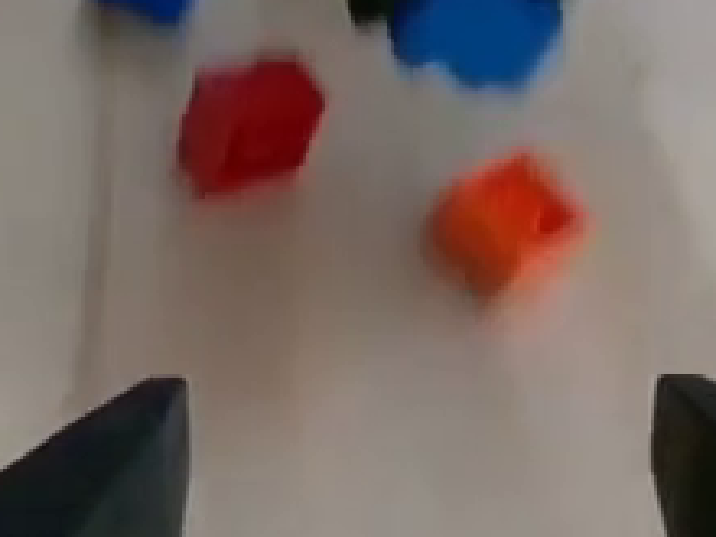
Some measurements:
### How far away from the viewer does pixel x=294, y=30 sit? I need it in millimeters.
About 341 millimeters

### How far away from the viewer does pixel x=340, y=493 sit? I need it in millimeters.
About 252 millimeters

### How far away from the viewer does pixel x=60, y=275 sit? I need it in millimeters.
About 260 millimeters

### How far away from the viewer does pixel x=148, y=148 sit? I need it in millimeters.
About 293 millimeters

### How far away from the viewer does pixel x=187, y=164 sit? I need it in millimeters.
About 289 millimeters

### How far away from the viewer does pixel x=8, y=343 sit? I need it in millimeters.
About 245 millimeters

